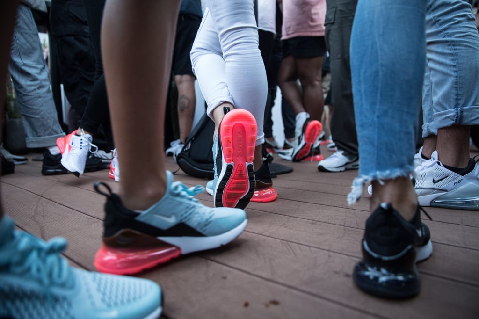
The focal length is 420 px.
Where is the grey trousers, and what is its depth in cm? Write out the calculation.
Pixel: (33, 83)
Opposite edges: (18, 5), (44, 146)
Apparent span = √((44 - 18)² + (146 - 5)²) = 143 px
Real span ≈ 62.2 cm
Distance = focal length × real span / apparent span = 420 × 62.2 / 143 = 182.7 cm
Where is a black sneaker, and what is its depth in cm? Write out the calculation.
Pixel: (392, 254)
Opposite edges: (382, 297), (400, 215)
Apparent span = √((400 - 382)² + (297 - 215)²) = 84 px
Real span ≈ 13.1 cm
Distance = focal length × real span / apparent span = 420 × 13.1 / 84 = 65.5 cm
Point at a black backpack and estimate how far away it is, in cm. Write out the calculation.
Pixel: (199, 150)
Opposite edges: (194, 176), (205, 113)
Apparent span = √((205 - 194)² + (176 - 113)²) = 64 px
Real span ≈ 22.7 cm
Distance = focal length × real span / apparent span = 420 × 22.7 / 64 = 149.0 cm
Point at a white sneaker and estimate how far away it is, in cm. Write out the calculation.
Pixel: (76, 151)
Opposite edges: (73, 173), (76, 130)
Apparent span = √((76 - 73)² + (173 - 130)²) = 43 px
Real span ≈ 15.6 cm
Distance = focal length × real span / apparent span = 420 × 15.6 / 43 = 152.4 cm
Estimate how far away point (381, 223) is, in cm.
67.0
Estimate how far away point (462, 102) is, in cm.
106.7
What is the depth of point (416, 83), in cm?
67.9
